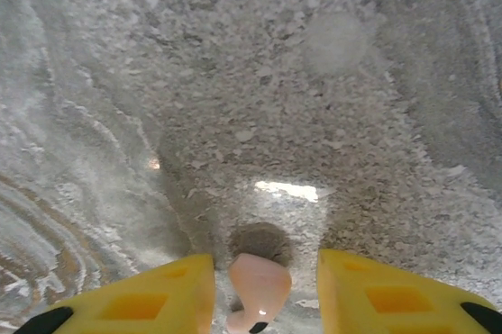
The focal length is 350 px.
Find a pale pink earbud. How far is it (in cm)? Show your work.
Location: (261, 282)
Opposite edges: (258, 332), (261, 257)
Apparent size = sqrt((261 - 258)^2 + (332 - 257)^2) = 75 px
Physical size ≈ 1.9 cm
Depth = focal length * physical size / apparent size = 350 * 1.9 / 75 = 8.9 cm
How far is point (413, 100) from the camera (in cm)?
6.9
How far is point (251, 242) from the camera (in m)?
0.091
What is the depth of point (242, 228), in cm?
8.9
